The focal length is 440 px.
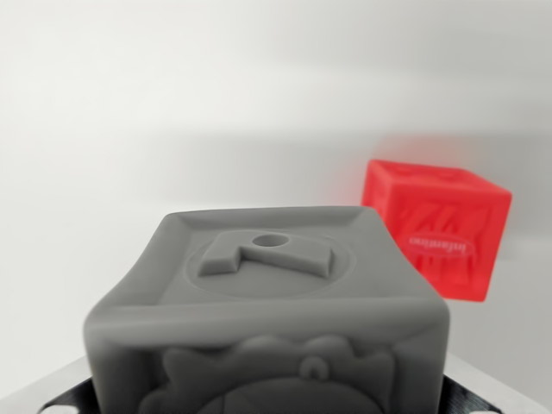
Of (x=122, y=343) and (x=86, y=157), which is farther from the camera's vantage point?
(x=86, y=157)

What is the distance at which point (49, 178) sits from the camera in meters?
0.24

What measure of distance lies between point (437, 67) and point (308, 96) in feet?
0.22

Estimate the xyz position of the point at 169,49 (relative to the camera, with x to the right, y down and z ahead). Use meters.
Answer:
(-0.058, -0.081, 0.225)

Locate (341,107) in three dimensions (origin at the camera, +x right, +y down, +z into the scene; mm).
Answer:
(32, -54, 232)

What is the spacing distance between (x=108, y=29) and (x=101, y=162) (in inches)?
2.71

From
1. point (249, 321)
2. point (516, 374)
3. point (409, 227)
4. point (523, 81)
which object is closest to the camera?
point (249, 321)

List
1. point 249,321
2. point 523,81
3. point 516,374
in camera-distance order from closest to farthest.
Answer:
1. point 249,321
2. point 523,81
3. point 516,374

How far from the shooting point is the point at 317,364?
7.2 cm

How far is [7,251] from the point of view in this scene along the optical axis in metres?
0.26

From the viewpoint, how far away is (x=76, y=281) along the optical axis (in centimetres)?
26.1

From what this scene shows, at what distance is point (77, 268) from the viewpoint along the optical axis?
0.26m

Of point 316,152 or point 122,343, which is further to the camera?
point 316,152

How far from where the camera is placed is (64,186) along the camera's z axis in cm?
24.5

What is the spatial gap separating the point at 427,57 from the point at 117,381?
211mm

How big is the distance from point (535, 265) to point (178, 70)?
0.23 metres

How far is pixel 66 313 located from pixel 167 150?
0.12 meters

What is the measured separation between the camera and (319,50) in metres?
0.22

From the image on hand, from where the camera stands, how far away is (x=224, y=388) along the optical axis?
7.4 cm

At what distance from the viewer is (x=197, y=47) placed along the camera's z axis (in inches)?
8.83

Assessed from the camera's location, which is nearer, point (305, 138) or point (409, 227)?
point (409, 227)

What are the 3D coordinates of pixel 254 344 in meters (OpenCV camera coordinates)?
(-0.005, 0.022, 0.070)
